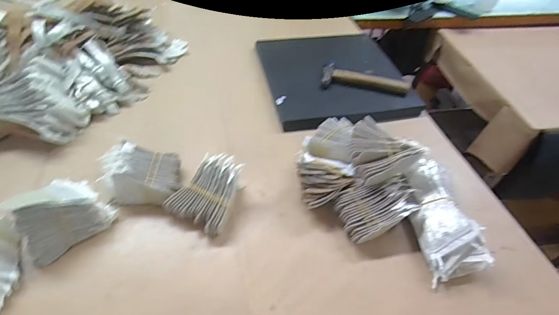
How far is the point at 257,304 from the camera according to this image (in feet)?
1.405

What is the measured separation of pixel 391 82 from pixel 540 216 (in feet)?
3.325

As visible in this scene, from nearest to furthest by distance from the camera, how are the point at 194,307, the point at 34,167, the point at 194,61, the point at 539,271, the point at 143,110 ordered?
the point at 194,307 → the point at 539,271 → the point at 34,167 → the point at 143,110 → the point at 194,61

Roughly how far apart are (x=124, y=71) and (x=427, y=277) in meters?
0.655

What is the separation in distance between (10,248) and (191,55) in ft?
1.717

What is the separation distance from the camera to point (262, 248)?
484mm

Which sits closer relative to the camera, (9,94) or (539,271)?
(539,271)

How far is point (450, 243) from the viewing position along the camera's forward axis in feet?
1.501

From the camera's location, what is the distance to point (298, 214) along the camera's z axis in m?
0.523

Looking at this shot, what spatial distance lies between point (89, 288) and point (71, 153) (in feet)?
0.792

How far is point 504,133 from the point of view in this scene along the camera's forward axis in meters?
0.821

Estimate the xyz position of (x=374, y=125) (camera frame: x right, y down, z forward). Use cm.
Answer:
(15.1, -5.0, 53.4)

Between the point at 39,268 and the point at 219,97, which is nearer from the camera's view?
the point at 39,268

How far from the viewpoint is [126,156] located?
1.635 feet

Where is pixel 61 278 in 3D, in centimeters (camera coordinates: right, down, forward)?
(-27.7, 15.3, 42.6)

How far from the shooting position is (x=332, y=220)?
1.680 feet

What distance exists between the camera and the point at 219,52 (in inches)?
31.65

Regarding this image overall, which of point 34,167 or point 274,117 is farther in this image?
point 274,117

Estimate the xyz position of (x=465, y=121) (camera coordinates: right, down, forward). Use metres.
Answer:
(0.763, -0.148, 1.380)

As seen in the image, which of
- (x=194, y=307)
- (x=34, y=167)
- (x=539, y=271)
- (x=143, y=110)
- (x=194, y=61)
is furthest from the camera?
(x=194, y=61)

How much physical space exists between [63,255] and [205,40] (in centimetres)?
58.2

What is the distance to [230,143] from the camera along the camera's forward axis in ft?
1.990

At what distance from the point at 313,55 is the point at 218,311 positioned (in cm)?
61.3
